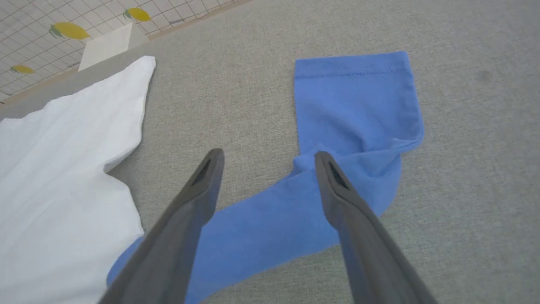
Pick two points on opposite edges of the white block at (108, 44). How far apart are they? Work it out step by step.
Actual span ≈ 24.2 cm
Edge pixels: (82, 56), (142, 31)
Span in pixels = √((142 - 82)² + (56 - 31)²) = 65 px
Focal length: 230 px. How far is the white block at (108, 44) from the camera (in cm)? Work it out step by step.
Depth = focal length · actual span / span in pixels = 230 · 24.2 / 65 = 85.6 cm
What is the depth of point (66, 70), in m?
0.97
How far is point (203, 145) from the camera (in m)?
0.23
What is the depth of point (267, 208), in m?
0.16
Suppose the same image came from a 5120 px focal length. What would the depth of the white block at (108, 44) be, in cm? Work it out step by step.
Depth = focal length · actual span / span in pixels = 5120 · 24.2 / 65 = 1906.2 cm
